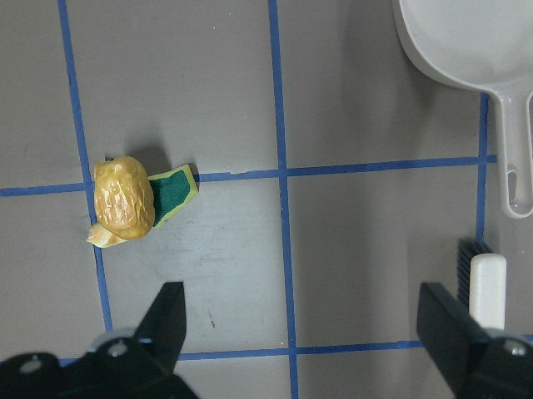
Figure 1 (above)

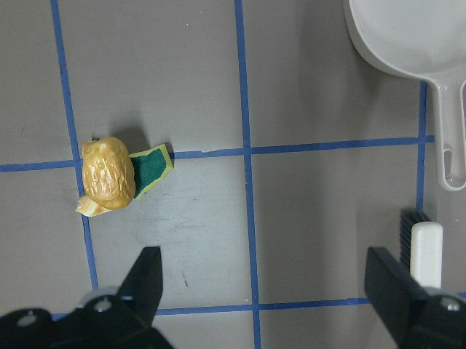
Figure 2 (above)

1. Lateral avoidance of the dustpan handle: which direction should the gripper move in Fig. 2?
Left
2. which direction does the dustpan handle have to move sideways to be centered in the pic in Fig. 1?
Left
